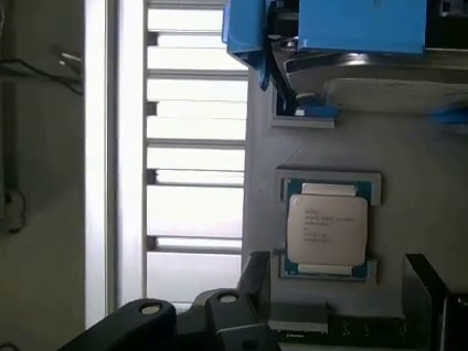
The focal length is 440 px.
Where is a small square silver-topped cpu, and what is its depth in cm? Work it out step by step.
Location: (327, 225)
Opposite edges: (287, 229), (366, 231)
Apparent size = √((366 - 287)² + (231 - 229)²) = 79 px
True size ≈ 4.2 cm
Depth = focal length · true size / apparent size = 440 · 4.2 / 79 = 23.4 cm
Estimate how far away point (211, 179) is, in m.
0.254
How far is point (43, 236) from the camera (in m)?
1.095
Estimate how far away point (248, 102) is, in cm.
24.4
